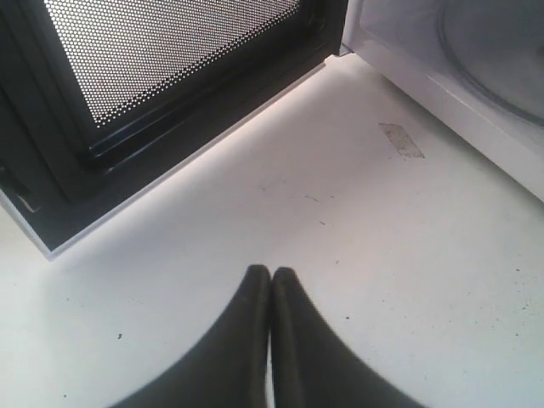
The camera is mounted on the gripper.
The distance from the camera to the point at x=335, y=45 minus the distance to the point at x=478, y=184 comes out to 2.7 inches.
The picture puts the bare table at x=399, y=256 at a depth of 12.9 inches.
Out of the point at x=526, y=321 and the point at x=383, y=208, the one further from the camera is the point at x=383, y=208.
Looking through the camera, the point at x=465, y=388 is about 10.5 inches away.
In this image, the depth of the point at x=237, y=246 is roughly 13.2 inches.
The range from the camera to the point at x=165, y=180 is 14.8 inches.
